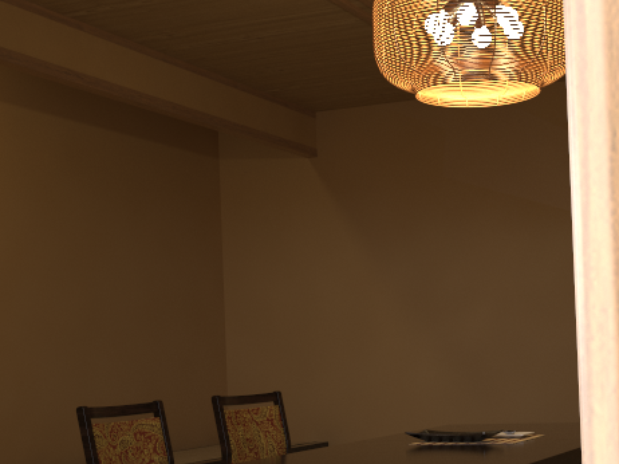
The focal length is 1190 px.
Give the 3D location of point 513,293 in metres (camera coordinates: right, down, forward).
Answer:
(1.39, 0.41, 8.03)

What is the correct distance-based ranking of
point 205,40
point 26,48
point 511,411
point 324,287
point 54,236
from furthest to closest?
point 324,287 → point 511,411 → point 54,236 → point 205,40 → point 26,48

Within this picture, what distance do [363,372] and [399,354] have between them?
1.02 ft

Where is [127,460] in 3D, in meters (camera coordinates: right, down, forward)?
(-0.66, 0.84, 4.41)

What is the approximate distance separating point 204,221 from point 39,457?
2.43 metres

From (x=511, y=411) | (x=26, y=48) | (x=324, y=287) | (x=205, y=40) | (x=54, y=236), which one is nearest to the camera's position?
(x=26, y=48)

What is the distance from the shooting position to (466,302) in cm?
818

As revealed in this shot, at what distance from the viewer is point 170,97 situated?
7.21 meters

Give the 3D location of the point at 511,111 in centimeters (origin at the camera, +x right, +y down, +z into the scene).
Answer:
(138, -82, 815)

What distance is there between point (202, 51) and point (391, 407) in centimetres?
285

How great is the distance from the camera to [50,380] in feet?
23.9

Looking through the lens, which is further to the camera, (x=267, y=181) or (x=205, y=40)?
(x=267, y=181)

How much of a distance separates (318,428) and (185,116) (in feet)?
8.57

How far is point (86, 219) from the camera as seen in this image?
25.4ft

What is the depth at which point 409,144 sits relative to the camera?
8.49 meters

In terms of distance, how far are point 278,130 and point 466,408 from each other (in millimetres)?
2312

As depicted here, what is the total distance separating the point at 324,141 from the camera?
8.80 m

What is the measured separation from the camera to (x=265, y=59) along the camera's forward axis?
24.1 feet

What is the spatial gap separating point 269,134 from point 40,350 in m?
2.13

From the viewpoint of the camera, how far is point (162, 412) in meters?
4.64

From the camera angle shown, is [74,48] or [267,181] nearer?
[74,48]

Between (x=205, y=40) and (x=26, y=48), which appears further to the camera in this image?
(x=205, y=40)

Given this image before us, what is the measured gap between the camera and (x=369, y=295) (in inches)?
336
